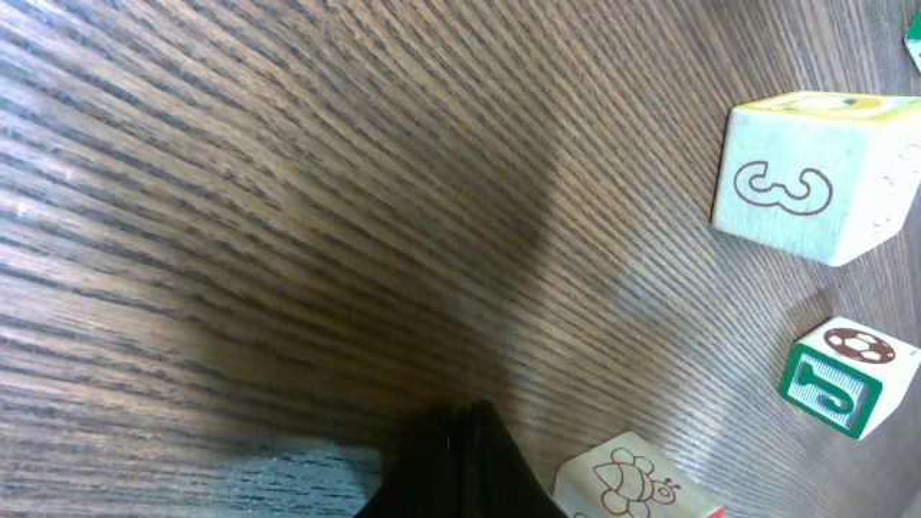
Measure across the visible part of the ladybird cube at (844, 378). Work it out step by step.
True span ≈ 4.1 cm
Edges: (823, 421), (869, 328)
Span in the image = √((869 - 823)² + (421 - 328)²) = 104 px
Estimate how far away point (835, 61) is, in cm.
12.4
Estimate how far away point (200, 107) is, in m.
0.06
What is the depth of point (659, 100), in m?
0.10
